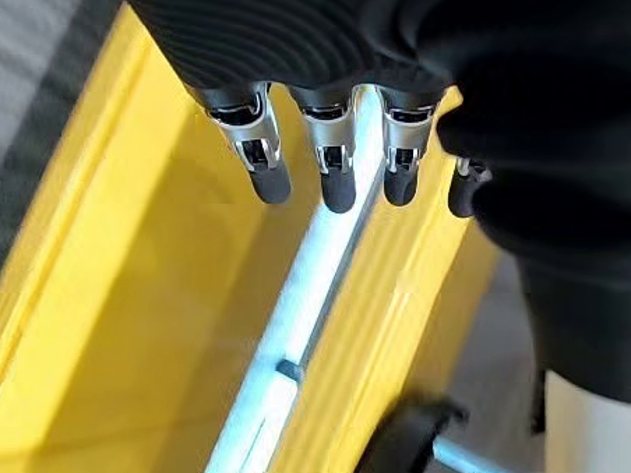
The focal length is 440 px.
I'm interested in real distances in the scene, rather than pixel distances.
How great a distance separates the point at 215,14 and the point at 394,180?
0.113 meters

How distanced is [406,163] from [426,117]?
2.6 cm

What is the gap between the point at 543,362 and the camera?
0.068 metres

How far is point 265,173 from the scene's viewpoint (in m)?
0.174

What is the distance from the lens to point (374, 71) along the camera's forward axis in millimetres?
93

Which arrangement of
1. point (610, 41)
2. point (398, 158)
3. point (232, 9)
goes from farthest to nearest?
point (398, 158) → point (232, 9) → point (610, 41)

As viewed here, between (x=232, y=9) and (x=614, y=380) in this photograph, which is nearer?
(x=614, y=380)

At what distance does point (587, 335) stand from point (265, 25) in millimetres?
75

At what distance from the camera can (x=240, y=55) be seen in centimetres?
9.6

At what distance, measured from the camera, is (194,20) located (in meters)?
0.090

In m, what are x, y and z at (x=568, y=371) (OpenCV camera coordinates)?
(0.040, 0.021, 0.063)

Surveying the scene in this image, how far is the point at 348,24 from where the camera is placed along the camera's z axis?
3.07 inches

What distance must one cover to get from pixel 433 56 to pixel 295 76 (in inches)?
1.53

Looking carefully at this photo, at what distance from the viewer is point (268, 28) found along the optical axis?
0.281 feet

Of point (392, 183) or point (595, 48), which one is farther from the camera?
point (392, 183)

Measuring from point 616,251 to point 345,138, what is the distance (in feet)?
0.407

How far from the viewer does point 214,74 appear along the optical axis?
0.106 metres

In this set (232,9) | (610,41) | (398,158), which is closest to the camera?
(610,41)

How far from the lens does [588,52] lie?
0.157ft

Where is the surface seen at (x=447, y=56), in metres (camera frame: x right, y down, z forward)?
(0.019, -0.025, 0.063)

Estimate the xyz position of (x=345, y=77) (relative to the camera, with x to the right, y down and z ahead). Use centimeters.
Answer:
(0.7, -3.2, 9.5)

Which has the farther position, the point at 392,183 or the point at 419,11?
the point at 392,183
